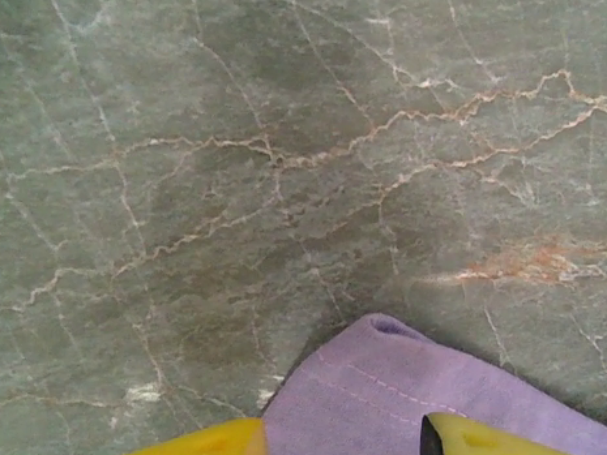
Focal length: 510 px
Question: What's the camera depth reading for the point at (282, 80)?
Answer: About 3.5 in.

Question: Tell me the distance from the camera to the point at (69, 119).
Answer: About 3.5 in.

Question: How far away from the viewer does the point at (509, 275) sit?
Answer: About 4.0 in.

Question: What's the distance between the point at (282, 80) and the point at (509, 275)?
Answer: About 2.3 in.

